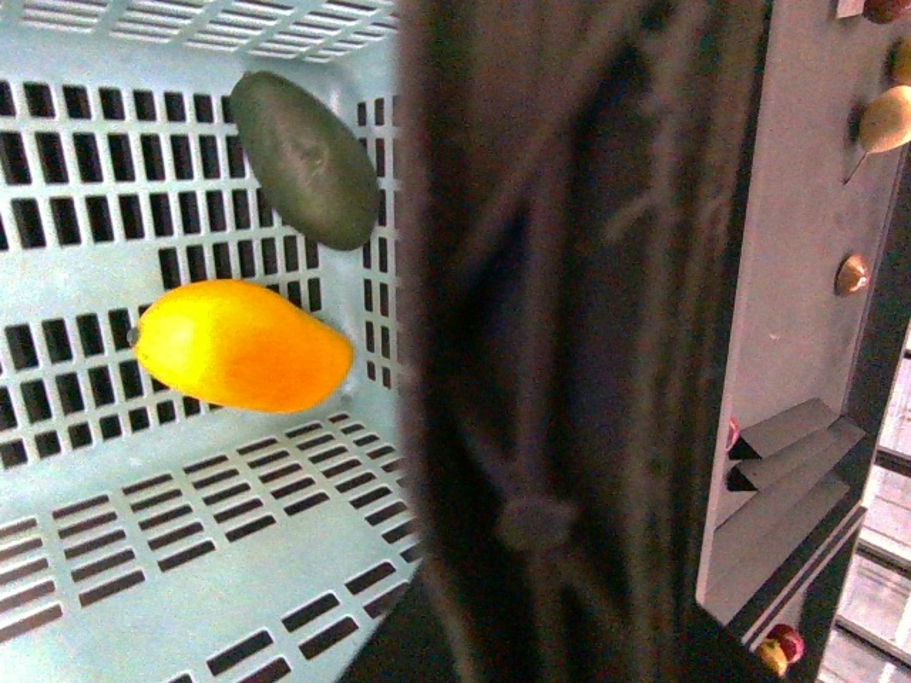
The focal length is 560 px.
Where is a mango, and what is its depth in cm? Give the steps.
Location: (239, 346)
Opposite edges: (143, 314), (343, 380)
Apparent size = √((343 − 143)² + (380 − 314)²) = 211 px
Real size ≈ 10.6 cm
Depth = focal length × real size / apparent size = 560 × 10.6 / 211 = 28.1 cm
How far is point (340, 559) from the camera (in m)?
0.25
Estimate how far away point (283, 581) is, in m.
0.24
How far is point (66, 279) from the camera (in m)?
0.25
